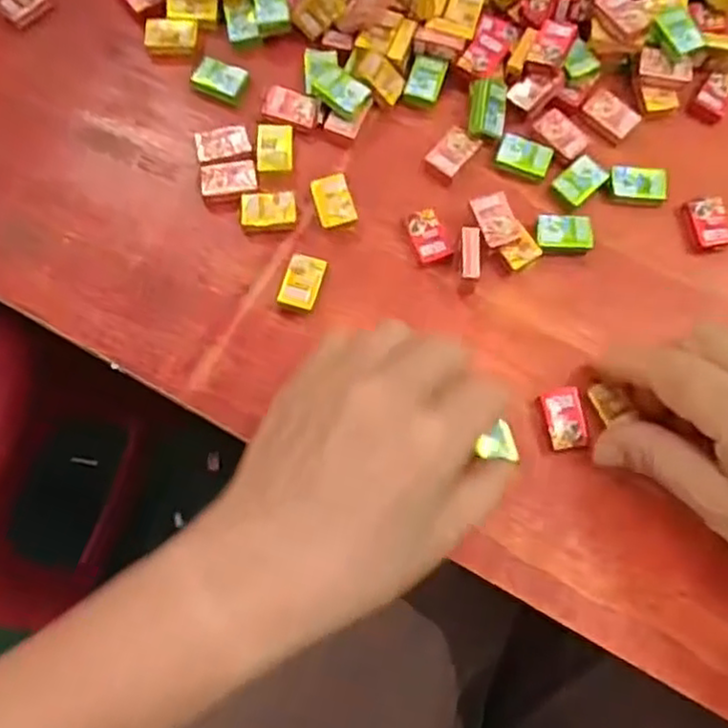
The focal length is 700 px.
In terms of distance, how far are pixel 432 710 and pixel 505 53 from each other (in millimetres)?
321

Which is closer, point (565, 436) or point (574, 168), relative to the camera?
point (565, 436)

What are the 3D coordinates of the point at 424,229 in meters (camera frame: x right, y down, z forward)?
(0.028, -0.062, 0.321)

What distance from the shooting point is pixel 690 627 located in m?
0.281

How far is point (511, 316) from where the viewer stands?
0.321 meters

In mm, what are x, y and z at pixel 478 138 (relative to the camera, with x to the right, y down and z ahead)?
(55, -109, 335)

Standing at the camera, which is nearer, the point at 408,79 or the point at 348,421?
the point at 348,421

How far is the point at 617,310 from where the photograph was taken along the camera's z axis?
0.321 m

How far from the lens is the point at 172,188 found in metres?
0.337

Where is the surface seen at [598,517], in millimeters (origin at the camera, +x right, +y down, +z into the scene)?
(99, 65, 294)

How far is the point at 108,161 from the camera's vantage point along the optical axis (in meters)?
0.341

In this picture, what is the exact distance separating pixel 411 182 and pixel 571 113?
89mm

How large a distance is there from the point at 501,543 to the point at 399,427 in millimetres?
106

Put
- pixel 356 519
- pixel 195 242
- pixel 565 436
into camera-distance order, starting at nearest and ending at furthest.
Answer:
pixel 356 519, pixel 565 436, pixel 195 242

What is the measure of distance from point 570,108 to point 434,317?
128mm

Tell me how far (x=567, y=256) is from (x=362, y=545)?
182 mm

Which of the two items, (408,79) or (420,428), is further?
(408,79)

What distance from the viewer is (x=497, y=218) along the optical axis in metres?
0.314

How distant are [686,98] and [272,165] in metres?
0.209

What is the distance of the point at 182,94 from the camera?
1.147 ft

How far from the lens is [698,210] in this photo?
32.7cm

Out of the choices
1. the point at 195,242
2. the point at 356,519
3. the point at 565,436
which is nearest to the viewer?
the point at 356,519

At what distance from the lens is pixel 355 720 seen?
0.317m
